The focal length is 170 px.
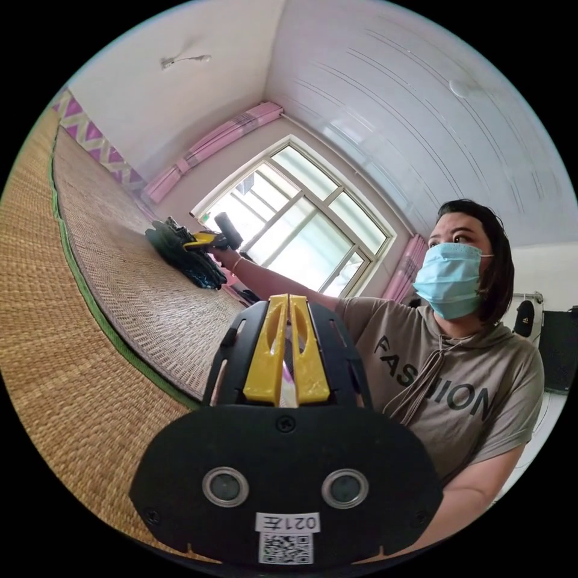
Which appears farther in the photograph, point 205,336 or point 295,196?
point 295,196

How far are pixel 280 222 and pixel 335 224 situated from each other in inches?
40.79

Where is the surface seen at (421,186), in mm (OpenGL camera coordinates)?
(2295, 1868, -2053)

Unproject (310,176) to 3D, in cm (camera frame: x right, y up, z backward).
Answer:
(40.6, 228.4, -284.6)

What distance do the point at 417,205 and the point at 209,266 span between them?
11.870ft

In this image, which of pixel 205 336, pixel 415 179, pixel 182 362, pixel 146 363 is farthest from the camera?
pixel 415 179

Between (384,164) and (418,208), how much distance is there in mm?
1067

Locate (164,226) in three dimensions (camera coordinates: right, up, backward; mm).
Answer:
(-989, 524, -1050)

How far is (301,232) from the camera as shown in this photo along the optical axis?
9.601 feet

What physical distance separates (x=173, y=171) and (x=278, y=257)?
233.9 cm

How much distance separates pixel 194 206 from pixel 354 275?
308.3cm

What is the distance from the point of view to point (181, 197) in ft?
7.215

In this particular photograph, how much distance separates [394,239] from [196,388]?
383.6 cm

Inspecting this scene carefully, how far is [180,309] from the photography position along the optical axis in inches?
28.25

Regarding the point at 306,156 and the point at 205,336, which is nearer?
the point at 205,336

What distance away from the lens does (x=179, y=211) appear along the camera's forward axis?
7.281ft

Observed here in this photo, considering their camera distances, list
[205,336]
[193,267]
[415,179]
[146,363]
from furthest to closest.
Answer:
[415,179], [193,267], [205,336], [146,363]

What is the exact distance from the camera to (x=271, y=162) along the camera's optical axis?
8.555 ft

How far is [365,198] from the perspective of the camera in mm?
2876

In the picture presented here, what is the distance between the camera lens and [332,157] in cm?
262.8

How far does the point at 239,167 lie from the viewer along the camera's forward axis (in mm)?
2370

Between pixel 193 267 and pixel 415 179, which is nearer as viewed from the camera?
pixel 193 267

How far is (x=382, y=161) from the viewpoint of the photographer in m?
2.183
